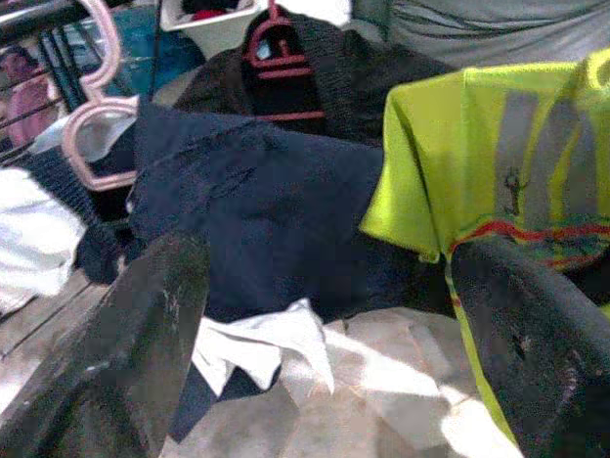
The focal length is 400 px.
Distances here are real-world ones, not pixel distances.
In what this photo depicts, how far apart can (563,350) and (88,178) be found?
323 mm

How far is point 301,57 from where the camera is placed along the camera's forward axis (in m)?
0.354

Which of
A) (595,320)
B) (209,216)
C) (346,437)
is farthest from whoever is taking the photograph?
(346,437)

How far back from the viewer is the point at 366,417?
768mm

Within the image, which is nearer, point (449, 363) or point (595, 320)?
point (595, 320)

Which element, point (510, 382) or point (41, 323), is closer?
point (510, 382)

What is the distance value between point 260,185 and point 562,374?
0.246 meters

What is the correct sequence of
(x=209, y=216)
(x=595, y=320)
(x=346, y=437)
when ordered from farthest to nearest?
(x=346, y=437), (x=209, y=216), (x=595, y=320)

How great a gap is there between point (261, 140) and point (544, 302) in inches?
9.36

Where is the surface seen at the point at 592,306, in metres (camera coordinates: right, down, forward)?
(0.047, 0.013, 0.063)

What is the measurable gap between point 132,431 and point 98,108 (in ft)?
0.974

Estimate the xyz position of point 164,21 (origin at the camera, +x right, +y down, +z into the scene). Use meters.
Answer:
(-0.320, -0.475, 0.889)

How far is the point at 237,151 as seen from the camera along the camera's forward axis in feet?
0.922

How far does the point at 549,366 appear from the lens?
0.064 metres

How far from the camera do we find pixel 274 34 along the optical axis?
35.5 centimetres

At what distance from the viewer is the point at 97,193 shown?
0.308 meters

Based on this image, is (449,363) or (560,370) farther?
(449,363)

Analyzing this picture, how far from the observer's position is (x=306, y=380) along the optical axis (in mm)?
856

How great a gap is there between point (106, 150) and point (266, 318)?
0.604ft

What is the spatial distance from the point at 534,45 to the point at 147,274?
3.192ft

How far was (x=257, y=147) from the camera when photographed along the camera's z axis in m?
0.282

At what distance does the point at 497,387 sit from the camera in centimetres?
8.1

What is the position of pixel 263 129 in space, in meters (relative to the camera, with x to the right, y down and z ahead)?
(-0.029, -0.070, 0.278)
